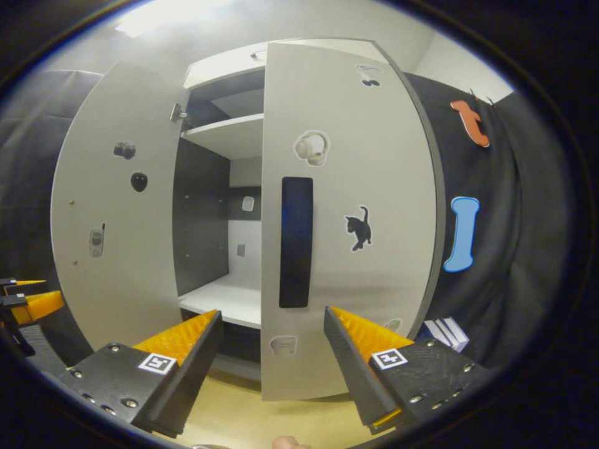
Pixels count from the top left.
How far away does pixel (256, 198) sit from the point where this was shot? About 599 mm
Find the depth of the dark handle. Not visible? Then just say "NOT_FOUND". About 234 mm
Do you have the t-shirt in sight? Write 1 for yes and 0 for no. 0
